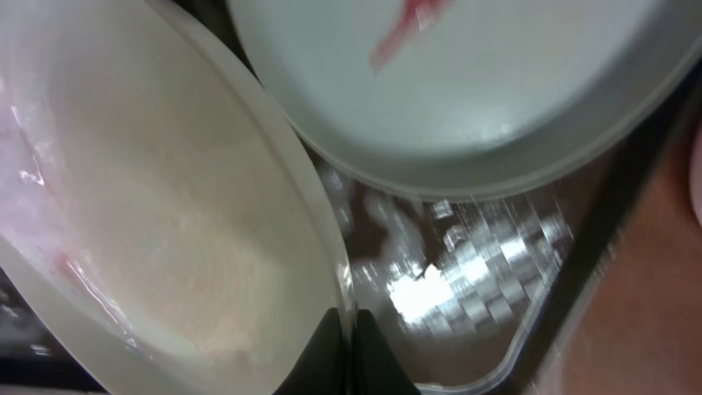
distance camera the surface at <611, 301>
1: 124 mm
2: 226 mm
2: 226 mm
How far apart are the surface at <655, 172> and the surface at <493, 78> in real space, point to point?
1: 111 mm
2: 184 mm
1: 111 mm
camera to the surface at <493, 78> longer than camera to the surface at <631, 275>?
1: Yes
2: No
2: No
What depth does the camera see the surface at <338, 105> at?
1: 168 mm
2: 92 mm
3: 566 mm
4: 309 mm
1: 168 mm
How far off is the surface at <338, 105> from the surface at <518, 226>?
1: 121 mm
2: 257 mm
1: 121 mm
The surface at <655, 172> — depth?
1: 193 mm
2: 276 mm
1: 193 mm
the depth at the surface at <440, 330>?
1: 342 mm
2: 223 mm
2: 223 mm
